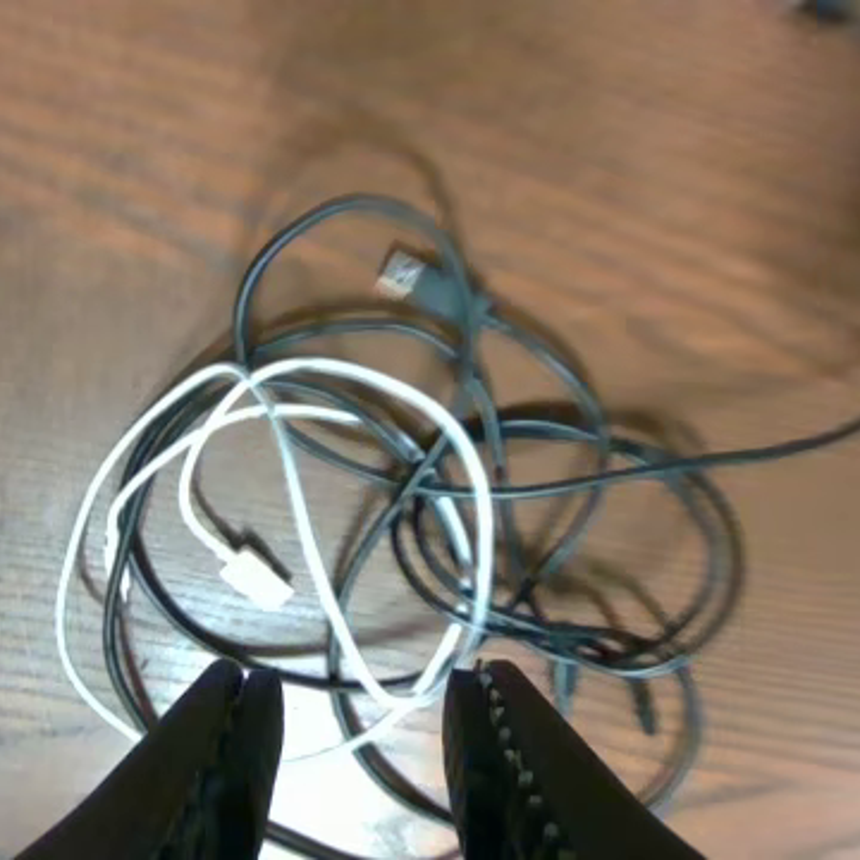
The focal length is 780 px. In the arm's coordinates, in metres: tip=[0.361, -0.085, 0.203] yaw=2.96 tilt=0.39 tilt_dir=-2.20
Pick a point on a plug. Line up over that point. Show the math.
Plug: pixel (249, 574)
Where the gripper would land: (266, 465)
Error right in the image: about -0.007 m
Error up in the image: about -0.042 m
Image right, in the arm's axes = (cos(yaw), sin(yaw)) = (cos(2.96), sin(2.96)) = (-0.984, 0.181)
Image up, in the arm's axes = (-sin(yaw), cos(yaw)) = (-0.181, -0.984)
Move = error right * image right + error up * image up = -0.007 * (-0.984, 0.181) + (-0.042) * (-0.181, -0.984) = (0.014, 0.040) m
New position = tip + move = (0.361, -0.085) + (0.014, 0.040) = (0.375, -0.045) m
Distance to move = sqrt(0.014^2 + 0.040^2) = 0.042 m
Lined up before moving (within 0.02 m)? 0.042 >= 0.02, so no
